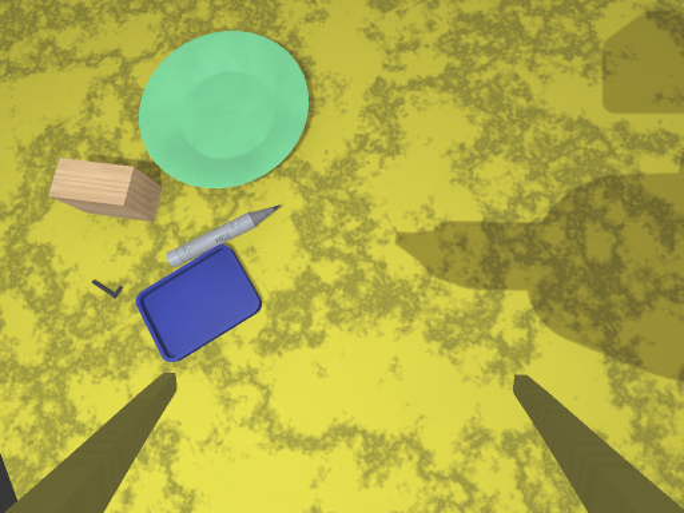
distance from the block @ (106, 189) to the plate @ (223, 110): 0.164 m
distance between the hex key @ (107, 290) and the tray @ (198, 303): 0.107 m
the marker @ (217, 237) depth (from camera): 0.450 m
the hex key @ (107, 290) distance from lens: 0.461 m
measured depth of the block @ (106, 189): 0.426 m
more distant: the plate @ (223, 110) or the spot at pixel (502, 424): the plate @ (223, 110)
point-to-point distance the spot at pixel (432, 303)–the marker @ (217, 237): 0.244 m
